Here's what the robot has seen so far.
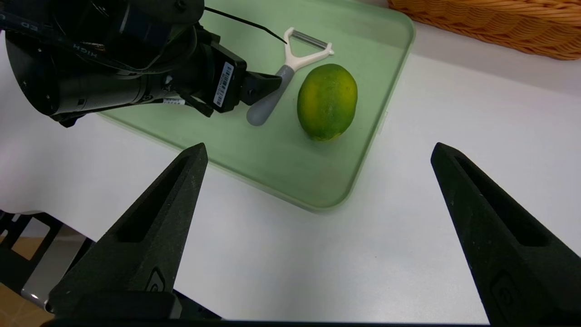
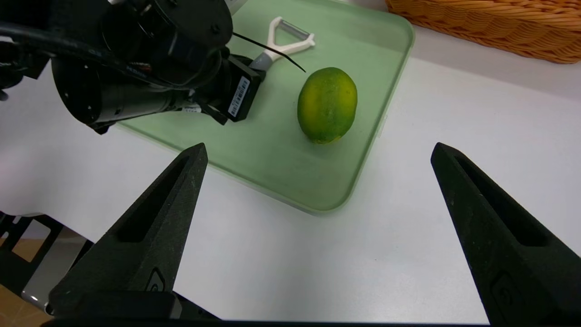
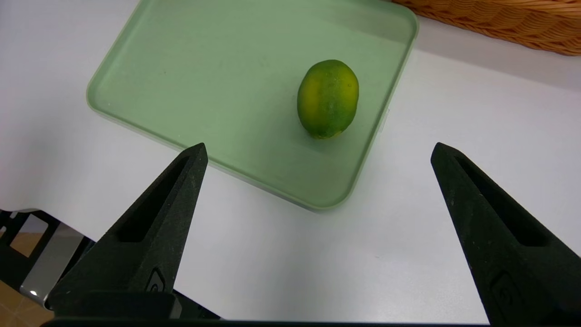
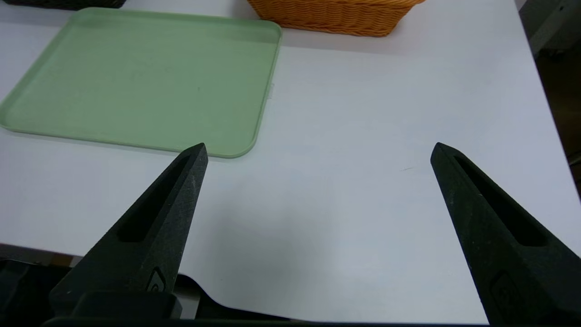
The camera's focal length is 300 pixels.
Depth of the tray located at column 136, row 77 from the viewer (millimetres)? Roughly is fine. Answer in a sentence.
The distance from the camera to the tray located at column 136, row 77 comes out to 451mm.
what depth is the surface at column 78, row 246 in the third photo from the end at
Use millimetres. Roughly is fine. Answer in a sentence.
The image puts the surface at column 78, row 246 in the third photo from the end at a depth of 459mm.
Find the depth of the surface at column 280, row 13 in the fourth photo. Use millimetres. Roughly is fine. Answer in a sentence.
Relative to the camera, the surface at column 280, row 13 in the fourth photo sits at a depth of 476mm.
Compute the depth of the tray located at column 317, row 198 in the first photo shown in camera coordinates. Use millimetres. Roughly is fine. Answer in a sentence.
The tray located at column 317, row 198 in the first photo shown appears at a camera distance of 329mm.
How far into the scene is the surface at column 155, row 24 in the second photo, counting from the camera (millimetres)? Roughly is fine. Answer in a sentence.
The surface at column 155, row 24 in the second photo is at a depth of 180mm.
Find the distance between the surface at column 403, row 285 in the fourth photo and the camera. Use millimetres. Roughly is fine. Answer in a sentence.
The surface at column 403, row 285 in the fourth photo is at a depth of 307mm.
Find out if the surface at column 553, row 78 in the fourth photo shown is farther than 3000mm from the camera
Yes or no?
No
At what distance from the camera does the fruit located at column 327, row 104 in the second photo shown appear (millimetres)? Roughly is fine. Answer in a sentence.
Along the camera's viewing axis, the fruit located at column 327, row 104 in the second photo shown is 293mm out.
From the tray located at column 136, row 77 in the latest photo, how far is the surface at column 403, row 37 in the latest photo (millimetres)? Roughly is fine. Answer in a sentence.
The actual distance between the tray located at column 136, row 77 in the latest photo and the surface at column 403, row 37 in the latest photo is close to 435mm.
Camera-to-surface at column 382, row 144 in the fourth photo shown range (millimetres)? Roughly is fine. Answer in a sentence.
In camera coordinates, the surface at column 382, row 144 in the fourth photo shown has a depth of 390mm.
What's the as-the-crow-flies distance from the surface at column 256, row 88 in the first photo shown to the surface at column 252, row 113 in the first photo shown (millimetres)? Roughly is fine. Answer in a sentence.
The segment joining the surface at column 256, row 88 in the first photo shown and the surface at column 252, row 113 in the first photo shown has a length of 71mm.
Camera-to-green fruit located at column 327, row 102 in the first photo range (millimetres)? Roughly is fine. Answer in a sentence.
The green fruit located at column 327, row 102 in the first photo has a depth from the camera of 291mm.
